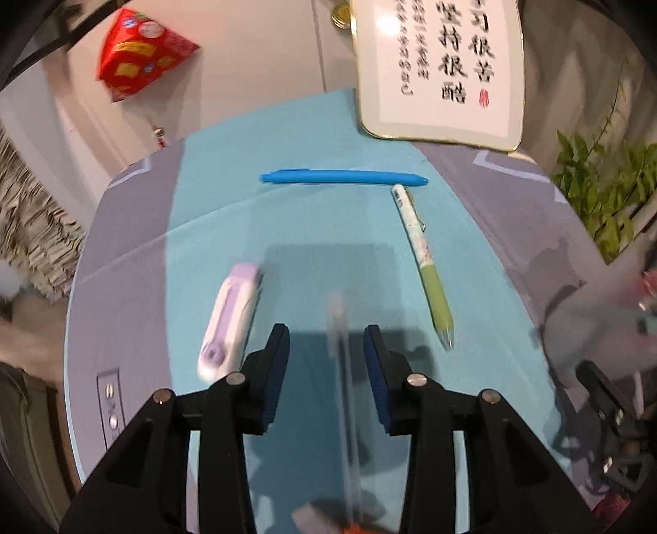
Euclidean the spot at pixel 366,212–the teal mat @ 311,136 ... 123 millimetres
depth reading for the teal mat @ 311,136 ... 243 millimetres
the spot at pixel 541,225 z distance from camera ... 169 millimetres
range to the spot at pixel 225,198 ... 210 millimetres
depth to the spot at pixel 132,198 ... 237 millimetres
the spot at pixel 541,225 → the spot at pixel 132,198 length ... 452 millimetres
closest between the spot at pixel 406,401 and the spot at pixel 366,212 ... The spot at pixel 406,401
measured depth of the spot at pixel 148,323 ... 158 millimetres
